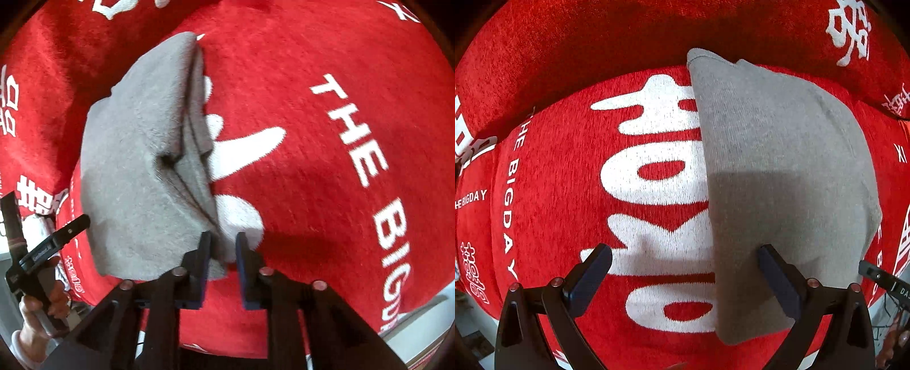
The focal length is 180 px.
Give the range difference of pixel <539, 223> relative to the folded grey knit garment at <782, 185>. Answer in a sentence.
From the camera, pixel <539, 223> is more distant than the folded grey knit garment at <782, 185> by 3.8 cm.

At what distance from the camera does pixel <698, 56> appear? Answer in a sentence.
In this image, the depth of pixel <698, 56> is roughly 16.0 cm.

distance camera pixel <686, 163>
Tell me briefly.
Pixel <686, 163> has a depth from the camera of 16.9 cm.

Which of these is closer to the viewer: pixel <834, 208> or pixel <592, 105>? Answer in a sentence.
Comparing pixel <834, 208> and pixel <592, 105>, the smaller distance from the camera belongs to pixel <834, 208>.

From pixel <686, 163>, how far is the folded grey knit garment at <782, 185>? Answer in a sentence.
The straight-line distance between pixel <686, 163> and the folded grey knit garment at <782, 185> is 9.1 cm.

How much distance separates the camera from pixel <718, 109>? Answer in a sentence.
The estimated depth of pixel <718, 109> from the camera is 14.4 cm.

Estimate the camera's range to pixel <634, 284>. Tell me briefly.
The distance between the lens and pixel <634, 284> is 14.9 cm.

